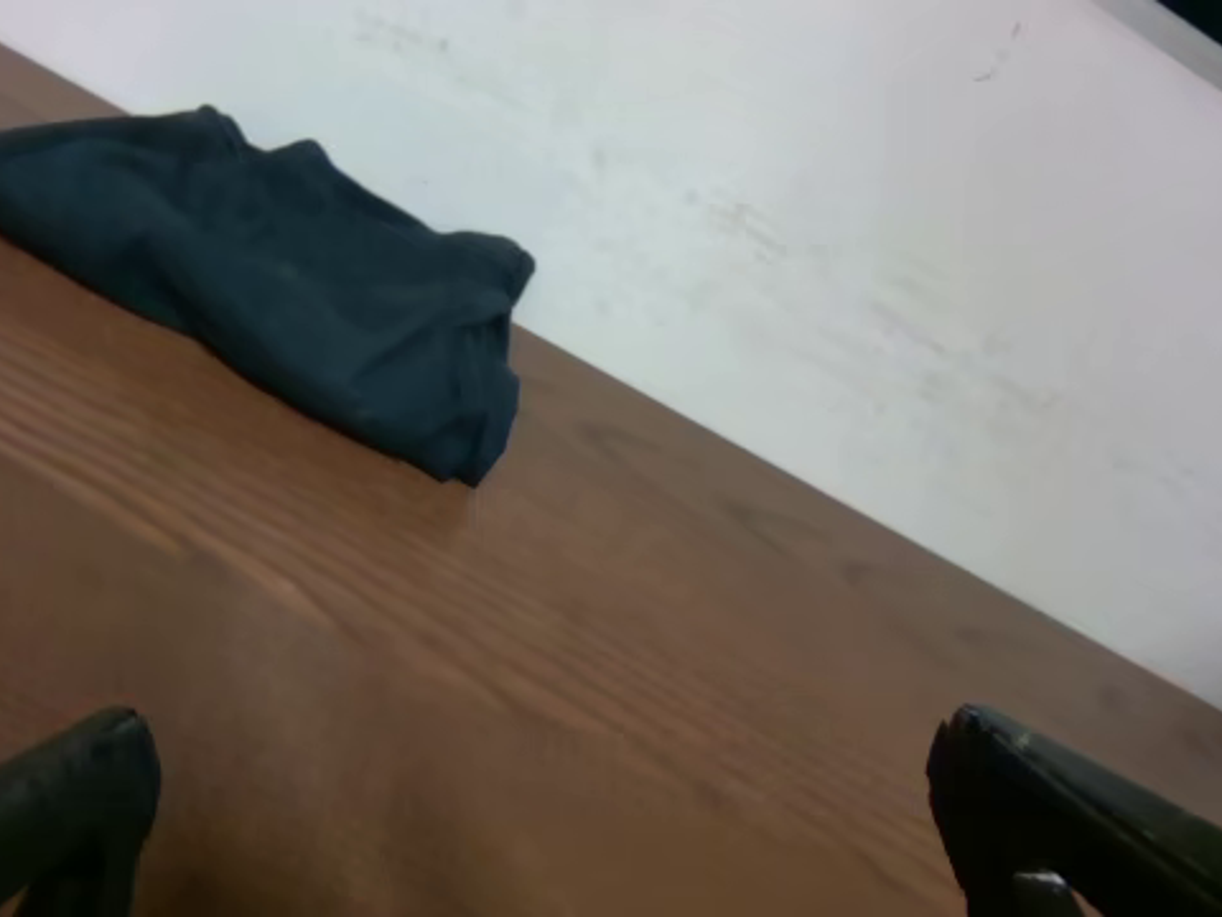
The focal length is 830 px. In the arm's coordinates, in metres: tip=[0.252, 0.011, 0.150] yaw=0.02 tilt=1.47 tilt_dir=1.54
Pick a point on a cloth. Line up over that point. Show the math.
Cloth: at (227, 238)
Where the gripper would land: below the picture
Error right in the picture ≈ -0.115 m
Error up in the picture ≈ 0.332 m
Picture right, in the arm's axes = (cos(yaw), sin(yaw)) = (cos(0.02), sin(0.02)) = (1.000, 0.020)
Picture up, in the arm's axes = (-sin(yaw), cos(yaw)) = (-0.020, 1.000)
Move = error right * picture right + error up * picture up = -0.115 * (1.000, 0.020) + 0.332 * (-0.020, 1.000) = (-0.122, 0.330) m
Target = tip + move = (0.252, 0.011) + (-0.122, 0.330) = (0.130, 0.341) m
Distance to move = sqrt((-0.122)^2 + 0.330^2) = 0.352 m
Lined up before the move (within 0.02 m)? 0.352 >= 0.02, so no
